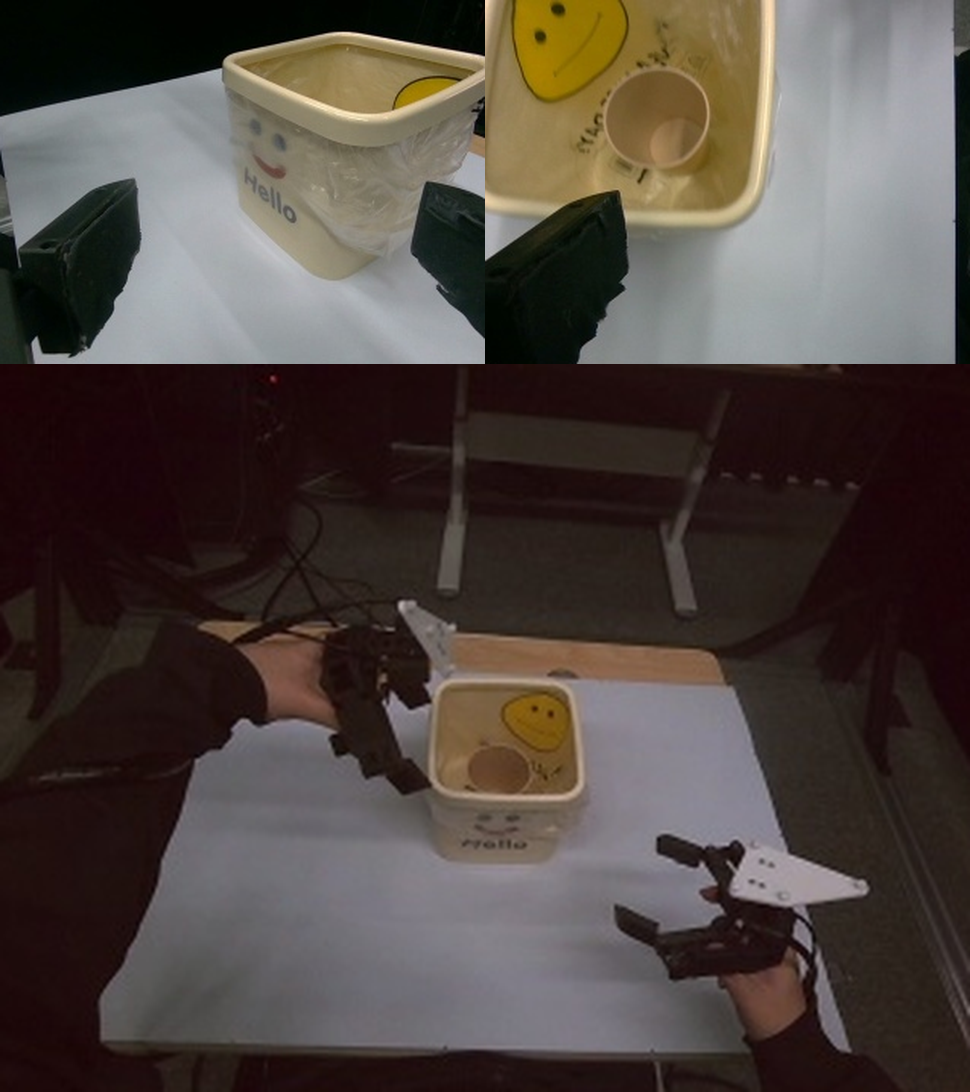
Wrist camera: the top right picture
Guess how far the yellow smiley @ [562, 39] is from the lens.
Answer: ~9.2 inches
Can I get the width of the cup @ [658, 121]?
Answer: ~3.3 inches
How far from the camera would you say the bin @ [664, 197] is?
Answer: ~12.4 inches
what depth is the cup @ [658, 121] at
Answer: ~12.2 inches
